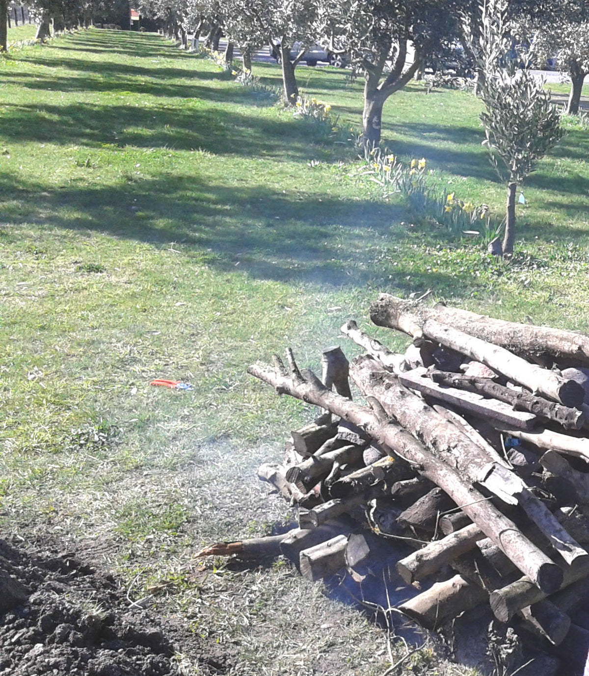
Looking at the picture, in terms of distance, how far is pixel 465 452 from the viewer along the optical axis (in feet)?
11.2

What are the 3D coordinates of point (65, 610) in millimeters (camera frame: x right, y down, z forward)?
(-907, 1080, 3014)

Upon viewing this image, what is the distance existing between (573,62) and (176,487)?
20033 millimetres

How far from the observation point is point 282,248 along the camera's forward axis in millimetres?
9867

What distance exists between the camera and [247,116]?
19.1 m

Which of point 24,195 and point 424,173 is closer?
point 24,195

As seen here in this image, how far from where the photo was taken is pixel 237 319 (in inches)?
294

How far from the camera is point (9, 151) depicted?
45.9 ft

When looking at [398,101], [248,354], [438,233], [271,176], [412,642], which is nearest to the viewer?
[412,642]

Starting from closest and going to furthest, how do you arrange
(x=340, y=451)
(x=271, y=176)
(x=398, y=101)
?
(x=340, y=451)
(x=271, y=176)
(x=398, y=101)

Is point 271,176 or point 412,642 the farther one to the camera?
point 271,176

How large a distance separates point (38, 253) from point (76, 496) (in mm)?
5489

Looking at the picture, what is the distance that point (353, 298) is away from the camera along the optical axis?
8133 mm

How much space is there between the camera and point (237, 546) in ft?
12.8

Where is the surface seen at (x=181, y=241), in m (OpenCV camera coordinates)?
(-1.49, -1.28, 10.06)

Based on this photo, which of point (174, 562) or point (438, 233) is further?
point (438, 233)

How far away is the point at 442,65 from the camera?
45.8 ft

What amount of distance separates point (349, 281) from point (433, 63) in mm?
7129

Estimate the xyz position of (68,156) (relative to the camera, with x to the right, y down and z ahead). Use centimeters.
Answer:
(-416, -335, 1404)

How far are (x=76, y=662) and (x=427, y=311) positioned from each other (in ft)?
10.6

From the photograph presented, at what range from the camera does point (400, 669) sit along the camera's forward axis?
3.26 meters

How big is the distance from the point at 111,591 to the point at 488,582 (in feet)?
5.67

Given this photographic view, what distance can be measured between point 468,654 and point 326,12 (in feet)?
45.3
